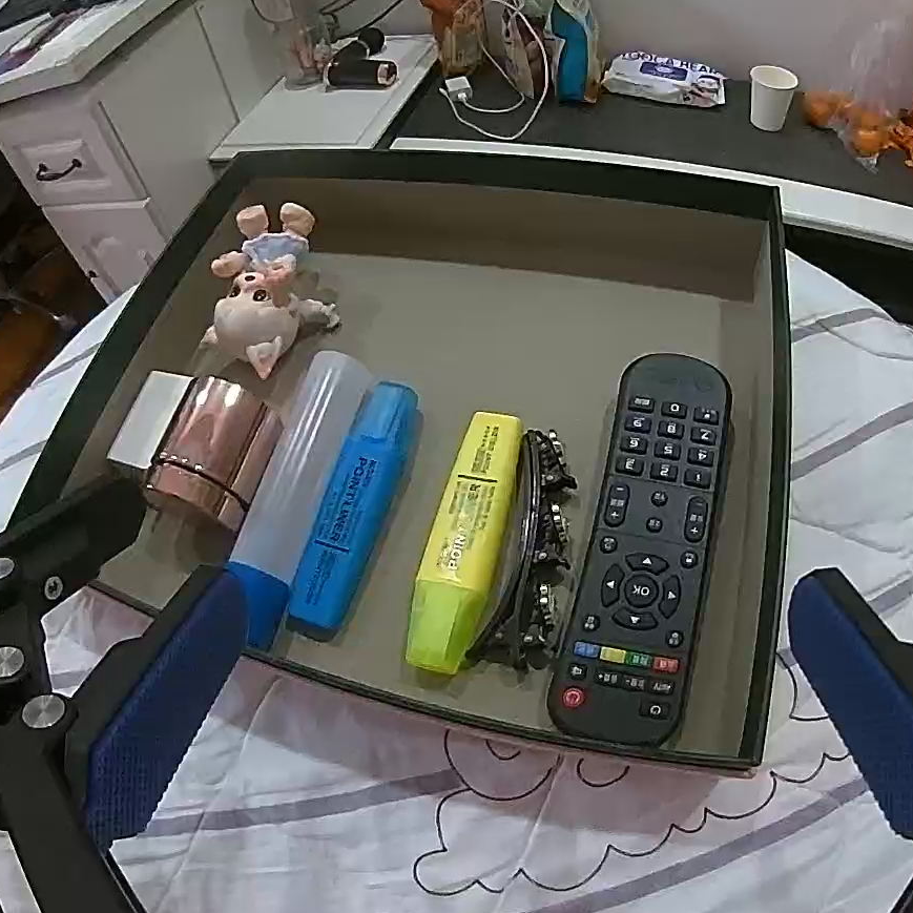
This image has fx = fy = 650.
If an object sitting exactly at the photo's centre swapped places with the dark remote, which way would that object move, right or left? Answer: Right
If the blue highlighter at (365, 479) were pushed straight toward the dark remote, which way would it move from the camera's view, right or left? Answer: Right
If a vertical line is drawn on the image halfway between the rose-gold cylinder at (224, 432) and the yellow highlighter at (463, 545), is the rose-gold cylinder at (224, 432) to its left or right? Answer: Left
